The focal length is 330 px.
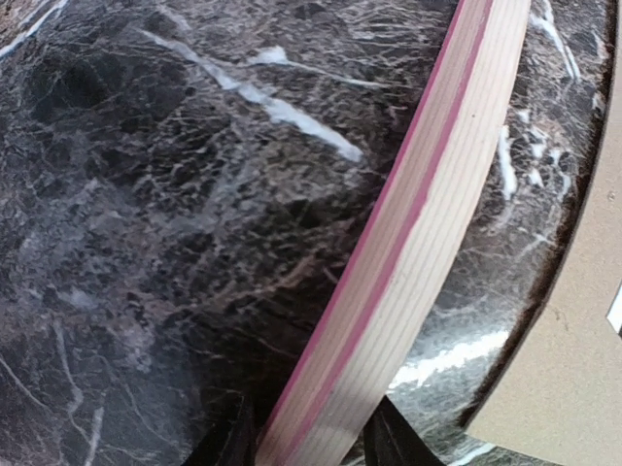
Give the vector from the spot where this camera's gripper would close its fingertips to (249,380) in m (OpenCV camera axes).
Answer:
(-0.019, -0.009, 0.002)

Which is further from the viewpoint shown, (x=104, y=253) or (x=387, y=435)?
(x=104, y=253)

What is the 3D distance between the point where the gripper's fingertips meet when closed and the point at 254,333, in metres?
0.030

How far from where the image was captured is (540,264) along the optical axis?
99 mm

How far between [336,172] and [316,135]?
0.040 feet

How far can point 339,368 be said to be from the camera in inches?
3.08

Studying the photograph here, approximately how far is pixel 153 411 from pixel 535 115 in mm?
171

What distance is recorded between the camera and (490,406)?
100 mm

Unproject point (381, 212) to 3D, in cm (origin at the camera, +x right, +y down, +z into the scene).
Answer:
(2.1, -0.6, 8.6)

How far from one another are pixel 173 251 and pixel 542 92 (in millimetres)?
144

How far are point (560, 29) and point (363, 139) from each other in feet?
0.382

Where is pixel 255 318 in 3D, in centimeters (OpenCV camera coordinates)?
(-1.4, 2.5, 9.4)

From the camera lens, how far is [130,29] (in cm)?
8.9

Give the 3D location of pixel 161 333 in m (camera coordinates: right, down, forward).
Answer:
(-0.043, 0.030, 0.093)

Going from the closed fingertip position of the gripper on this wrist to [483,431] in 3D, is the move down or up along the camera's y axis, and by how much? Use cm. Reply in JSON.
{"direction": "down", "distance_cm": 2.2}

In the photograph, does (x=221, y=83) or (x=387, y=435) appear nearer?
(x=387, y=435)

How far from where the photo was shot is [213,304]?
0.307 feet

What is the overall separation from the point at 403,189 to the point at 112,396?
0.114 meters

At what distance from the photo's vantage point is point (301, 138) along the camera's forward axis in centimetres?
9.3

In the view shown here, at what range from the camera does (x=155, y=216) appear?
9.2 centimetres

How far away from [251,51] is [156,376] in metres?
0.106

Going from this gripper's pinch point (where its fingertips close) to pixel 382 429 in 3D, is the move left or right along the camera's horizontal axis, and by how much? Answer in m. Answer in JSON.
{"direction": "right", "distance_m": 0.017}

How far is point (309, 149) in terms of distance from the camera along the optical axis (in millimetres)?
94

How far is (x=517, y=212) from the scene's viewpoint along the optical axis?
3.86 inches
